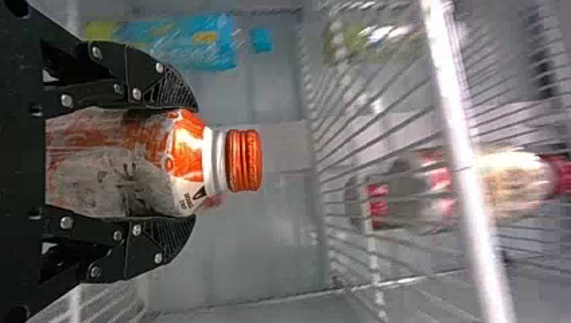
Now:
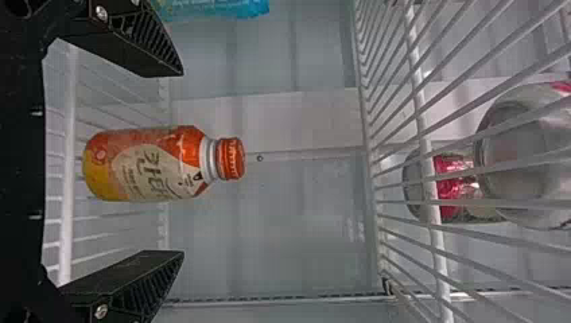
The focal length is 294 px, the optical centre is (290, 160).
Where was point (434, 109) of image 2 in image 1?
[366, 138]
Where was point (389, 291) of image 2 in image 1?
[339, 285]
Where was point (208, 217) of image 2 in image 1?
hidden
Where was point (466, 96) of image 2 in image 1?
[390, 127]
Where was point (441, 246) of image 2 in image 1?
[372, 248]
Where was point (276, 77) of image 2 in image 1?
[238, 110]
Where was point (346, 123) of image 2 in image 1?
[299, 150]
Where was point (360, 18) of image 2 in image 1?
[307, 63]
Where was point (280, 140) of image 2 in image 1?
hidden
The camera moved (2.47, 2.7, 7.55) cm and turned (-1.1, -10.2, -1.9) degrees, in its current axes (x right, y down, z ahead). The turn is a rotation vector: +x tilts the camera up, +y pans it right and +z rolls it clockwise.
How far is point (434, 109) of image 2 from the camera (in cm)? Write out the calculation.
Match in image 1: (366, 138)
Lens distortion: small
Without the rotation = (366, 138) rotated by (1.1, 10.2, 1.9) degrees = (426, 134)
Shift in y = 134 − 109 = 25 px
Pixels from centre = 134 − 160 = -26 px
Depth = (focal length × move down − pixels from centre × move ahead) / shift = (294 × 2.7 − (-26) × 7.55) / 25 = (793.8 − (-196.3)) / 25 = 990.1 / 25 = 39.6 cm
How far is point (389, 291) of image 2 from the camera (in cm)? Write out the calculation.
Match in image 1: (339, 285)
Lens distortion: small
Without the rotation = (339, 285) rotated by (1.1, 10.2, 1.9) degrees = (390, 286)
Shift in y = 286 − 291 = -5 px, too small to triangulate
Depth ≈ 34.6 cm
